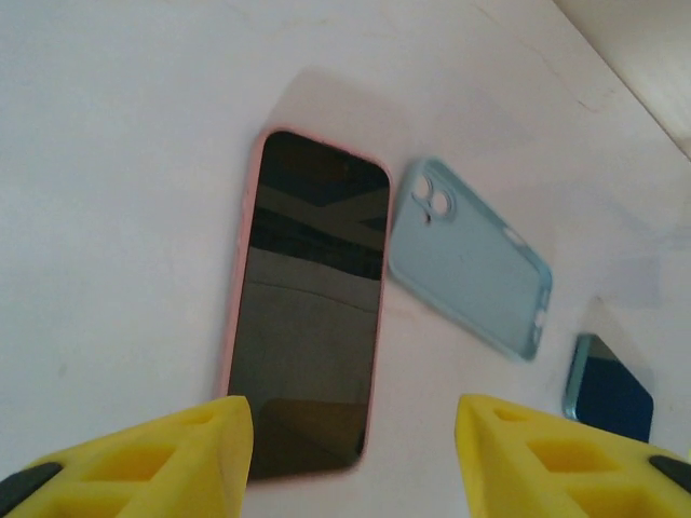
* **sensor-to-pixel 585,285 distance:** 0.35 metres
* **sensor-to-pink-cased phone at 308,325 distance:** 0.18 metres
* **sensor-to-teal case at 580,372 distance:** 0.32 metres
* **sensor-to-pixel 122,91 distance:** 0.16 metres
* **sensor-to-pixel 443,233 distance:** 0.25 metres
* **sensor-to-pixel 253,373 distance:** 0.17 metres
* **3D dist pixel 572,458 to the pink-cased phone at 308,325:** 0.12 metres
